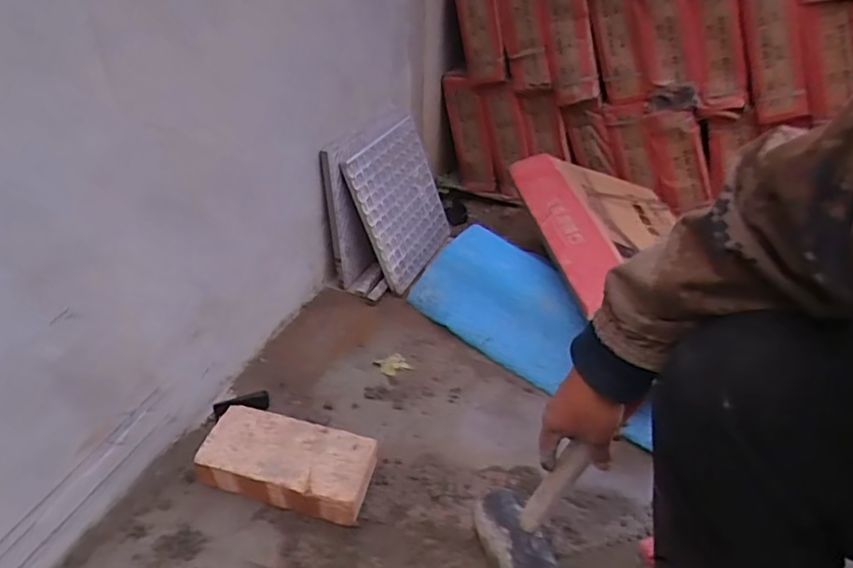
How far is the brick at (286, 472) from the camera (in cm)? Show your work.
Edges: (205, 438), (369, 485)
True size: about 25.2 cm
Apparent size = sqrt((369 - 205)^2 + (485 - 438)^2) = 171 px
Focal length: about 580 px
Distance from the camera = focal length * true size / apparent size = 580 * 25.2 / 171 = 85.5 cm
